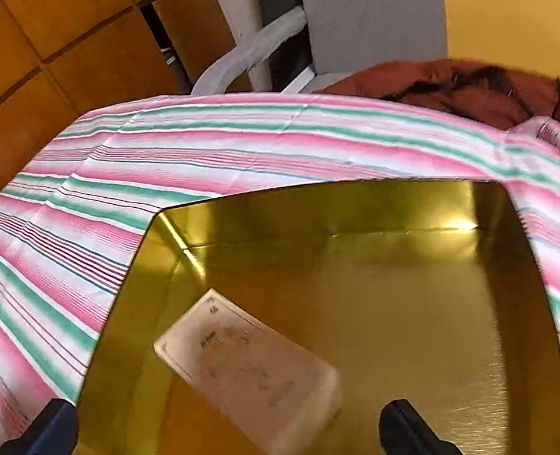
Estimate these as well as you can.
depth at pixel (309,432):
167 millimetres
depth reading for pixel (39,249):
401 millimetres
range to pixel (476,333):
204 millimetres
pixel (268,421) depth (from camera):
149 millimetres
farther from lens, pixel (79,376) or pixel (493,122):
pixel (493,122)
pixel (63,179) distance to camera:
529 millimetres
